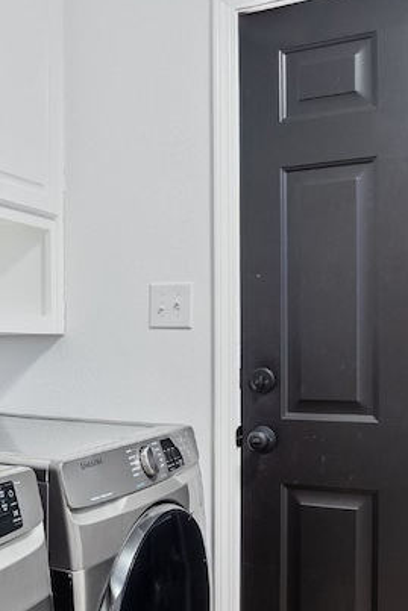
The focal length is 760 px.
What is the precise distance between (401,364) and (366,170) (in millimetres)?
482

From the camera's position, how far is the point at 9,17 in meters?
2.00

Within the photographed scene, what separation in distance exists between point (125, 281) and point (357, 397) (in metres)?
0.71

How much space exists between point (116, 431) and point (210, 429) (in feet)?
1.09

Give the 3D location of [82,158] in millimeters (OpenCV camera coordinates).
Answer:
(-362, -433, 2233)

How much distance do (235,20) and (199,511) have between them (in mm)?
1284

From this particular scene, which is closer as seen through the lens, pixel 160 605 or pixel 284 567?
pixel 160 605

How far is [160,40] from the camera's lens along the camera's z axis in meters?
2.16

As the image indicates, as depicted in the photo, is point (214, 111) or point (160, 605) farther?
point (214, 111)

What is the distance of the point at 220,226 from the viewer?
206 centimetres

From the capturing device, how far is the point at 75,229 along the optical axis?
224 cm

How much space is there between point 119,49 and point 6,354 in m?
0.97

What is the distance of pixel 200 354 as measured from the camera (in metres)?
2.08

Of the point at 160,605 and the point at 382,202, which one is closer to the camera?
the point at 160,605

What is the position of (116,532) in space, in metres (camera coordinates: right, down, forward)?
(-0.17, 0.44, 1.47)

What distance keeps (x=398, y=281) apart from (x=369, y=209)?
189 millimetres

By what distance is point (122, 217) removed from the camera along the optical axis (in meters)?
2.18

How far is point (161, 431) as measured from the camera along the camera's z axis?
1.83m

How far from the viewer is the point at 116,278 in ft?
7.17

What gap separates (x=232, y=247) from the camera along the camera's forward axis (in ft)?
6.74

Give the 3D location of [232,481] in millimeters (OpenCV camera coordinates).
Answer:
(70, 465, 2038)
